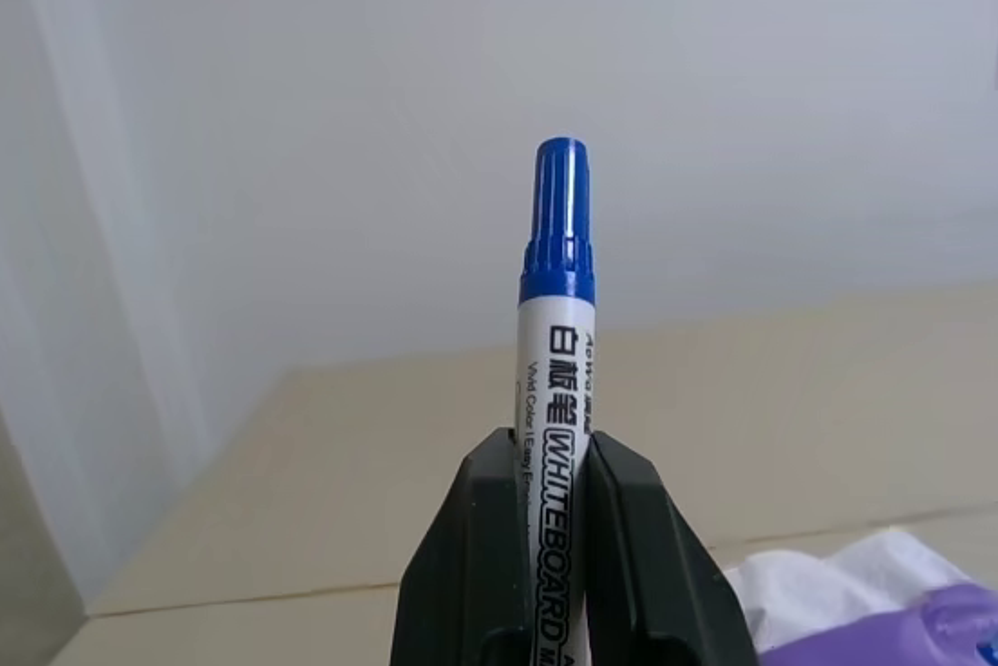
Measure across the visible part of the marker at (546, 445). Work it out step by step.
Real size ≈ 1.2 cm
Opposite edges: (517, 445), (588, 446)
Size in pixels = sqrt((588 - 517)^2 + (446 - 445)^2) = 71 px
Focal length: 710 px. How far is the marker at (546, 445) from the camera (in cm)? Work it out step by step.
Depth = focal length * real size / size in pixels = 710 * 1.2 / 71 = 12.0 cm
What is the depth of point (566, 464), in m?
0.12
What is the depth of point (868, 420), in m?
0.56
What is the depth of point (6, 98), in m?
0.81
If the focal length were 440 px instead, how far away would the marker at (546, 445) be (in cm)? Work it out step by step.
Depth = focal length * real size / size in pixels = 440 * 1.2 / 71 = 7.4 cm
